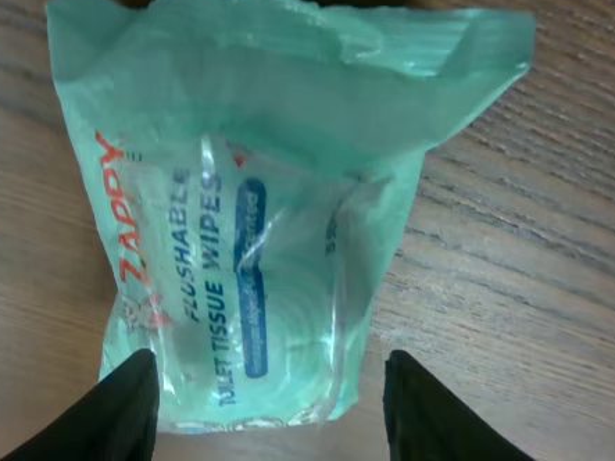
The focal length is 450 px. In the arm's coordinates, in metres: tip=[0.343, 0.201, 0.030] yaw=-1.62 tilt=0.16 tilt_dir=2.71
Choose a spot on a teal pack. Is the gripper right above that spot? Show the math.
Teal pack: at (261, 106)
Going straight down, the gripper lands at: (264, 369)
Gap right in the image ≈ -0.002 m
Gap up in the image ≈ 0.052 m
Image right, in the arm's axes = (cos(yaw), sin(yaw)) = (cos(-1.62), sin(-1.62)) = (-0.049, -0.999)
Image up, in the arm's axes = (-sin(yaw), cos(yaw)) = (0.999, -0.049)
Move = gap right * image right + gap up * image up = -0.002 * (-0.049, -0.999) + 0.052 * (0.999, -0.049) = (0.052, -0.001) m
Target = tip + move = (0.343, 0.201) + (0.052, -0.001) = (0.395, 0.200) m
Length of the move = sqrt(0.052^2 + (-0.001)^2) = 0.052 m
Lined up (within 0.02 m)? 0.052 >= 0.02, so no
